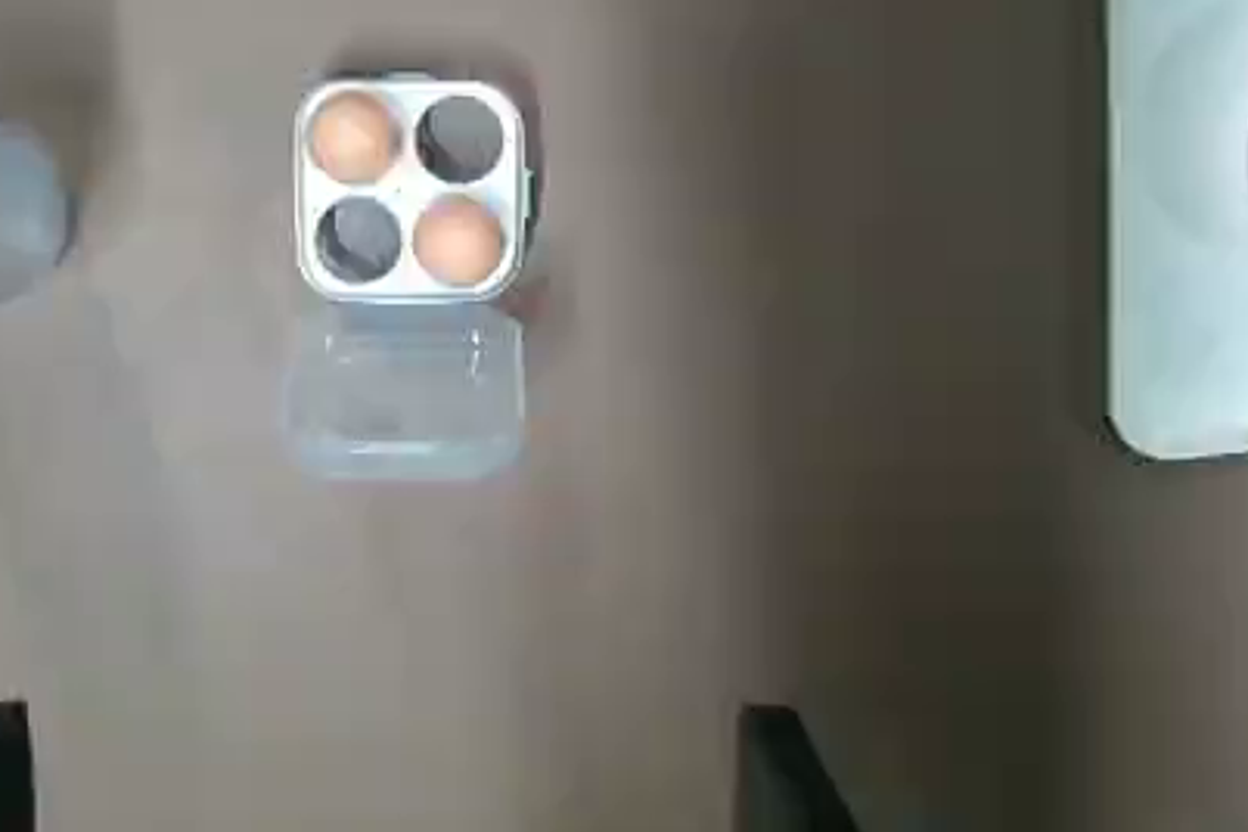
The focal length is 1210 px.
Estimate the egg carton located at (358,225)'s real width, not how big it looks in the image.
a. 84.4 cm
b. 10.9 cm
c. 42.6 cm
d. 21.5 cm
b.

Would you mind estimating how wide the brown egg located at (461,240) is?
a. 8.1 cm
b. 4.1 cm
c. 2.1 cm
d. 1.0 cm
b.

